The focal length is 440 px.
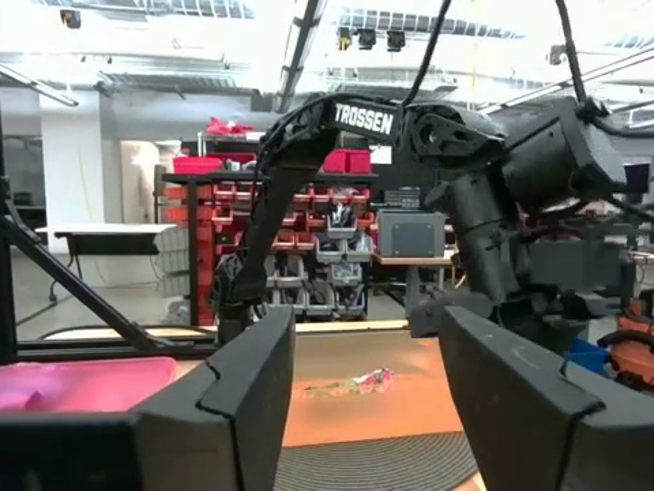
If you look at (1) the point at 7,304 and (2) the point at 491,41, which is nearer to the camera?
(1) the point at 7,304

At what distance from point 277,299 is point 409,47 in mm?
3445

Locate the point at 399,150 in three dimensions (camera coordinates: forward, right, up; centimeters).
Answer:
(41.1, 6.8, 8.9)

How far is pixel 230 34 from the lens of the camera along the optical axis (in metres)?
4.26

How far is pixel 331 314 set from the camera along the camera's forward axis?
8.303 ft

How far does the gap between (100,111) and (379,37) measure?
317.2cm

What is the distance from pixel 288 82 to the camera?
16.183ft

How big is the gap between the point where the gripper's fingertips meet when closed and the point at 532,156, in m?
0.28

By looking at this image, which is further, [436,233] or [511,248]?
[436,233]

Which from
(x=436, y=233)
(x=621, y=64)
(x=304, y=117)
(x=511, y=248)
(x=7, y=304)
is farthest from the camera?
(x=621, y=64)

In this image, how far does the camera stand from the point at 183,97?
510.6cm

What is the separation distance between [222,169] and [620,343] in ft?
8.27

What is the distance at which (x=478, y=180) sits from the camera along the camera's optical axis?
0.36m

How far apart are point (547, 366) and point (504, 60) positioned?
546.4cm

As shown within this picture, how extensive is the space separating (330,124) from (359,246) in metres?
1.98

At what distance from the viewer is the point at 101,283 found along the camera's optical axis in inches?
146.01

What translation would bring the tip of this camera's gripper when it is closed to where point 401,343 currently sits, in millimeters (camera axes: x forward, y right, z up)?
(577, 106, -134)

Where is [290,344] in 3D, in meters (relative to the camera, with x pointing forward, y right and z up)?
(0.093, -0.008, -0.021)

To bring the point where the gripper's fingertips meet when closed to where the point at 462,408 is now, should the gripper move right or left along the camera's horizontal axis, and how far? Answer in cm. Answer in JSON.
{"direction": "right", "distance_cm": 1.9}

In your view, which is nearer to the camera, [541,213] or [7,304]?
[541,213]

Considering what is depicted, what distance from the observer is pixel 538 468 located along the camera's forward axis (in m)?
0.07

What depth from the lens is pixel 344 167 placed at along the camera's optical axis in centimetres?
240.4

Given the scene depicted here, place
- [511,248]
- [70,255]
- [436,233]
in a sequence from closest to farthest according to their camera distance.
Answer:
[511,248], [436,233], [70,255]

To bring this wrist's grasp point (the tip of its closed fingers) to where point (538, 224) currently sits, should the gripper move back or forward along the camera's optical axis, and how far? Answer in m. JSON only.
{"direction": "forward", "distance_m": 0.229}

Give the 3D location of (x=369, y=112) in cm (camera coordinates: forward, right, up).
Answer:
(45.1, 4.4, 13.6)

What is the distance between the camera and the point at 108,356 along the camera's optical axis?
0.71m

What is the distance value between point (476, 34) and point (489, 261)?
15.083ft
